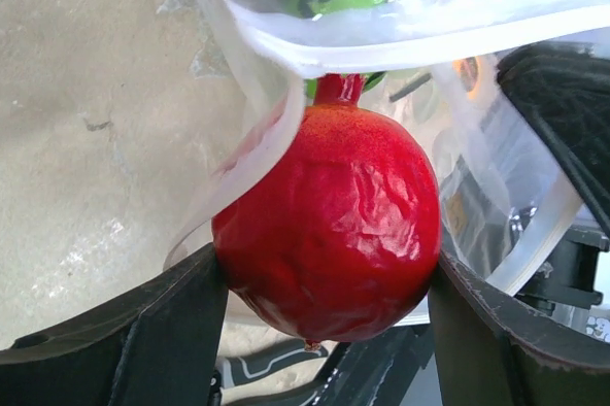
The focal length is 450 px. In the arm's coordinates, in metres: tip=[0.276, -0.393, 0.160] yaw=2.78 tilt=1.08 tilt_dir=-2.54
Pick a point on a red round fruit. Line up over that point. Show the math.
Red round fruit: pixel (331, 224)
Where the gripper would land: (142, 215)
Gap right in the picture ~ -0.027 m (measured parallel to the ground, though from here the point appears right of the landing spot)
Gap up in the picture ~ 0.014 m (measured parallel to the ground, though from here the point appears below the landing spot)
Picture right, in the arm's axes = (cos(yaw), sin(yaw)) = (cos(2.78), sin(2.78)) = (-0.935, 0.354)
Picture up, in the arm's axes = (-sin(yaw), cos(yaw)) = (-0.354, -0.935)
Move = gap right * picture right + gap up * picture up = -0.027 * (-0.935, 0.354) + 0.014 * (-0.354, -0.935) = (0.020, -0.023) m
New position = tip + move = (0.276, -0.393) + (0.020, -0.023) = (0.296, -0.416) m
Length of the move = sqrt(0.020**2 + (-0.023)**2) = 0.030 m
Lined up before the move (within 0.02 m)? 0.030 >= 0.02, so no
